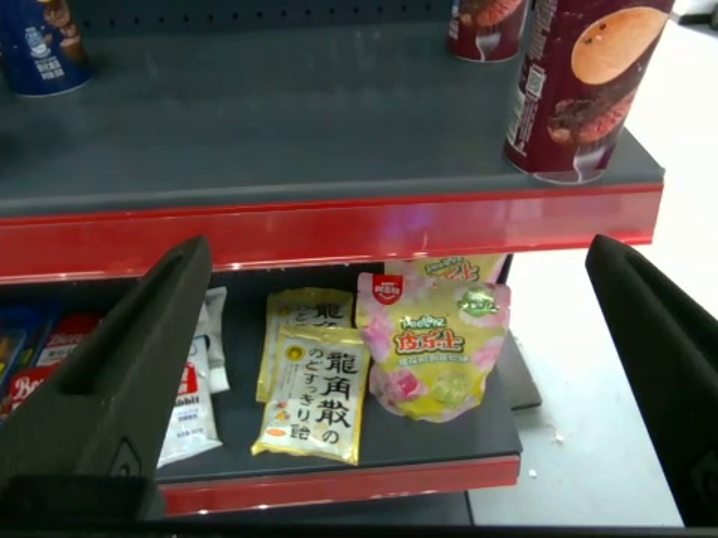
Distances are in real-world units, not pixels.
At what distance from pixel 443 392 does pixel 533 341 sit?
0.82m

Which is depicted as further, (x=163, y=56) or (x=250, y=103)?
(x=163, y=56)

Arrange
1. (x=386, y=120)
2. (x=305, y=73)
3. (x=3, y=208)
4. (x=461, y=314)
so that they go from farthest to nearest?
1. (x=461, y=314)
2. (x=305, y=73)
3. (x=386, y=120)
4. (x=3, y=208)

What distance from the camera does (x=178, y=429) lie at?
63.0 centimetres

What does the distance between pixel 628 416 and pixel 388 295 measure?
96.8 centimetres

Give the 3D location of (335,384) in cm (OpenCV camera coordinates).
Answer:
(-3.2, 16.0, 68.2)

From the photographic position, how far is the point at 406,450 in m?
0.64

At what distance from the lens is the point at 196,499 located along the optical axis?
24.37 inches

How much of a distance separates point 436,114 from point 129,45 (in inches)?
12.84

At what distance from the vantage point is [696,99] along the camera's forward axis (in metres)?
2.13

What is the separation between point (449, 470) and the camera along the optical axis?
640 mm

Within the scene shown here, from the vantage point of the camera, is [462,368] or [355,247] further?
[462,368]

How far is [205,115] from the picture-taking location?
380mm

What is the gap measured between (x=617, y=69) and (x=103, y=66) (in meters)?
0.43

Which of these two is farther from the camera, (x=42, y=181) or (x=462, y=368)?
(x=462, y=368)

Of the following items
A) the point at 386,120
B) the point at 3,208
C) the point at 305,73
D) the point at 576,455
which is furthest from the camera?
the point at 576,455

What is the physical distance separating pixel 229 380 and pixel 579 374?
976 mm

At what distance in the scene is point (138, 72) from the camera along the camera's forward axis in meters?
0.44

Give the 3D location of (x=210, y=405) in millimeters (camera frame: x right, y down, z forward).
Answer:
(-199, 182, 657)

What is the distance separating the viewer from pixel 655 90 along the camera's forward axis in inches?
85.79

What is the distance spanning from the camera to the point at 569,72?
0.27 meters

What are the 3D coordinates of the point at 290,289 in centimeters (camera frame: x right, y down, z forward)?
(-11.2, 3.3, 80.8)

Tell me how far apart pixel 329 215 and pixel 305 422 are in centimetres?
41.0
